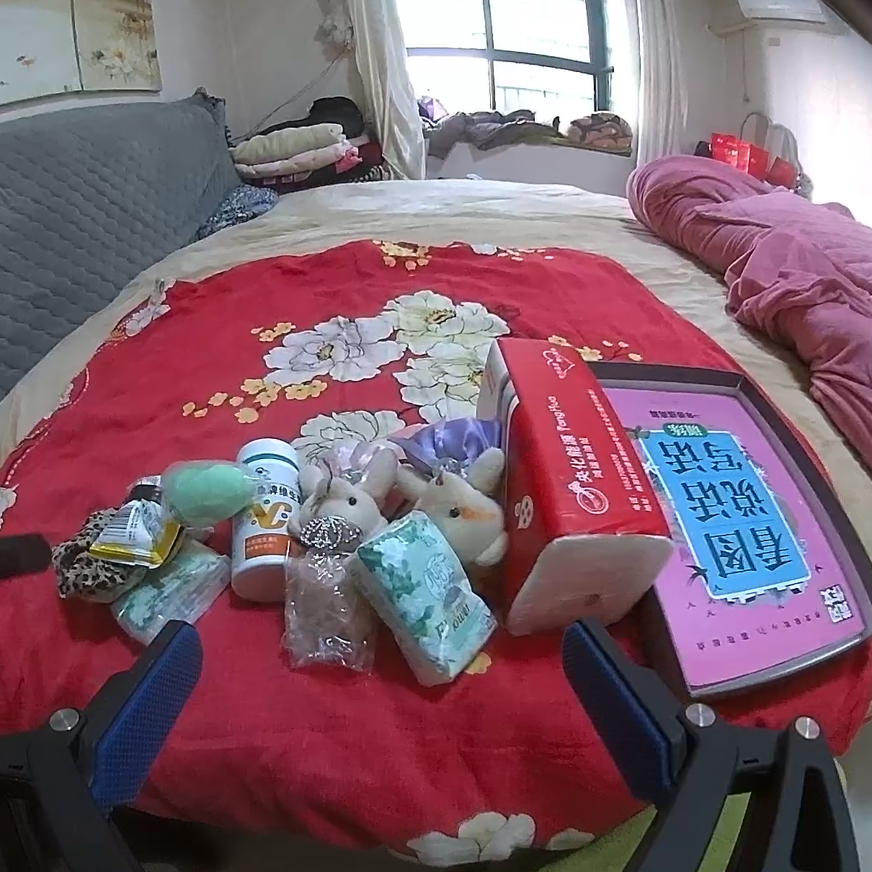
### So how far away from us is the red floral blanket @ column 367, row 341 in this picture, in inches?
Approx. 19 inches

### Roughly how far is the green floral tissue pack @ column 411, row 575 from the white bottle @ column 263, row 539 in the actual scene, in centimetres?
Approx. 10 centimetres

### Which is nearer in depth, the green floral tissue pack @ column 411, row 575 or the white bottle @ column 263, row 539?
The green floral tissue pack

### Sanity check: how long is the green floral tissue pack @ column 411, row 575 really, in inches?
Approx. 3 inches

